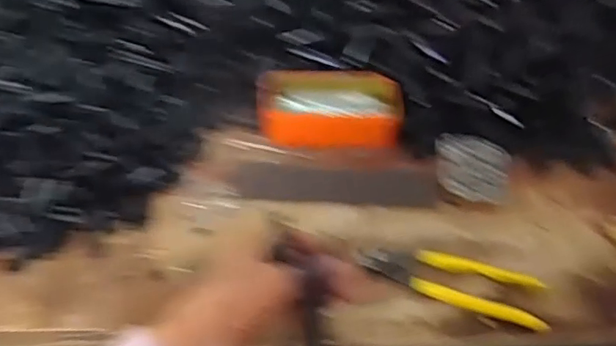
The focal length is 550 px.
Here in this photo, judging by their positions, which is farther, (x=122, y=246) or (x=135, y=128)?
(x=135, y=128)

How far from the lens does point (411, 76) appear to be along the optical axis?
0.640m

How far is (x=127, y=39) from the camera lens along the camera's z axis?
666mm

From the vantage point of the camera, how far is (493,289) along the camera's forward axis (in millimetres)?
516

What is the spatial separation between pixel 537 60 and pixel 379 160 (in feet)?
0.739

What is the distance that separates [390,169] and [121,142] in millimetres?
286

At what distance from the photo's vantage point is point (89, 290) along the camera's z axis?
0.500 meters

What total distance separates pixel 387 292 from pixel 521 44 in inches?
13.38

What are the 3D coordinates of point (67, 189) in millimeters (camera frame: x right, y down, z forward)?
(-240, 16, 544)

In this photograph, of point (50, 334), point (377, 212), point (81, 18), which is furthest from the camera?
point (81, 18)

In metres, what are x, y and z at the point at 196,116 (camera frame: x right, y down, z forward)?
(-0.131, -0.066, 0.647)

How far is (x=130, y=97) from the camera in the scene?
61.9 centimetres

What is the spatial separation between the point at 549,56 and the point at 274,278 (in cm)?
44.7

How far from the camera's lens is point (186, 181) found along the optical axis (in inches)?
23.07

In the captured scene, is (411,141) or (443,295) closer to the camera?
(443,295)

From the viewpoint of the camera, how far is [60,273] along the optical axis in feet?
1.667

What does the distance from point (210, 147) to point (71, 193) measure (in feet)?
0.517

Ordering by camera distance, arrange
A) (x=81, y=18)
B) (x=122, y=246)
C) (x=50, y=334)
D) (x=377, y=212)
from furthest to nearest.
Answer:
(x=81, y=18)
(x=377, y=212)
(x=122, y=246)
(x=50, y=334)

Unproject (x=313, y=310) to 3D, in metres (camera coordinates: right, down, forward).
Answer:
(0.004, 0.102, 0.408)

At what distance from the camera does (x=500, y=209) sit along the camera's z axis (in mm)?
565

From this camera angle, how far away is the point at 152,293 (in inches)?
19.73

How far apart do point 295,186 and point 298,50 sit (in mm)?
188

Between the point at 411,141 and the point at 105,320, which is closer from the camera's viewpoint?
the point at 105,320
